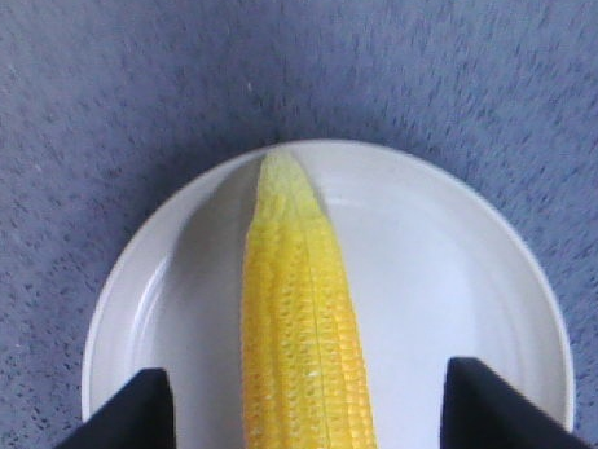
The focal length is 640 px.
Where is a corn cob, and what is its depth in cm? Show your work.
Pixel: (308, 419)
Edges: (244, 374), (362, 364)
Apparent size = sqrt((362 - 244)^2 + (374 - 364)^2) = 118 px
Real size ≈ 4.5 cm
Depth = focal length * real size / apparent size = 640 * 4.5 / 118 = 24.4 cm
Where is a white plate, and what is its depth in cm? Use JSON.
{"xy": [445, 278], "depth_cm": 28.2}
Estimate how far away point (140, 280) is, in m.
0.275
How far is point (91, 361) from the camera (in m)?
0.260
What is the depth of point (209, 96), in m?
0.314
